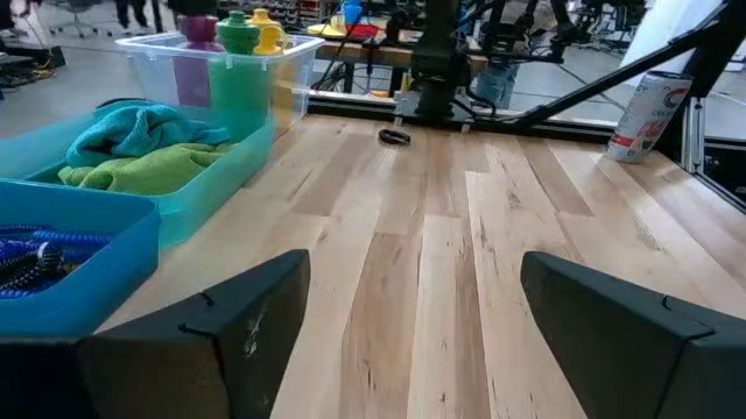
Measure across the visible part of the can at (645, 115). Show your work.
Physical size ≈ 7.8 cm
Edges: (627, 105), (666, 126)
Size in pixels = √((666 - 627)² + (126 - 105)²) = 44 px
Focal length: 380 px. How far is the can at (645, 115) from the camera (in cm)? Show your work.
Depth = focal length · physical size / size in pixels = 380 · 7.8 / 44 = 67.4 cm
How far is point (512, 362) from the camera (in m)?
0.296
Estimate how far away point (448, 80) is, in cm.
70.9
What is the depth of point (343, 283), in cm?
34.7
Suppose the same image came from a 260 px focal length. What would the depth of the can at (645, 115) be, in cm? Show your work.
Depth = focal length · physical size / size in pixels = 260 · 7.8 / 44 = 46.1 cm
